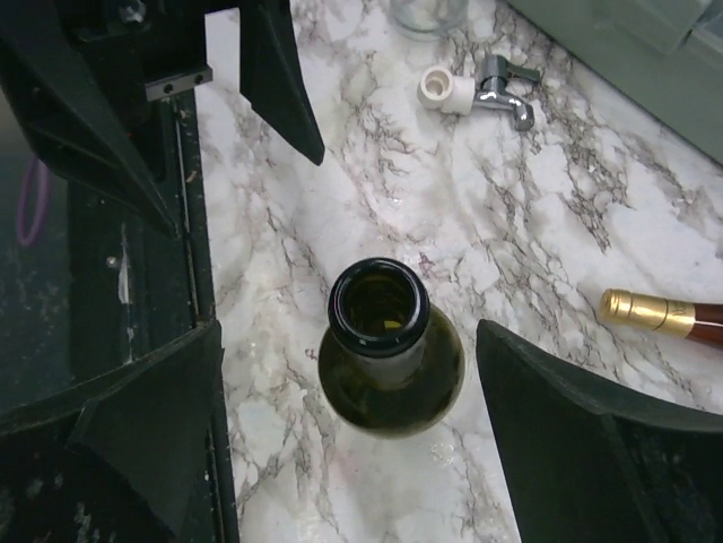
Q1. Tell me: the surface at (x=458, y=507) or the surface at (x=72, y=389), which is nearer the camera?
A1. the surface at (x=72, y=389)

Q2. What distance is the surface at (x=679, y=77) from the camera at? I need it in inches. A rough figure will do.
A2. roughly 16 in

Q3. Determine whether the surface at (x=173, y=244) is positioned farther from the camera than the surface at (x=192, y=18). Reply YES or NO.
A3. YES

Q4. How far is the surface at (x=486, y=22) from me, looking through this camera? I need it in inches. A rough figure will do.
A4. roughly 21 in

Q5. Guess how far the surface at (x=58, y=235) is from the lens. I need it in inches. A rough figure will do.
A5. roughly 19 in

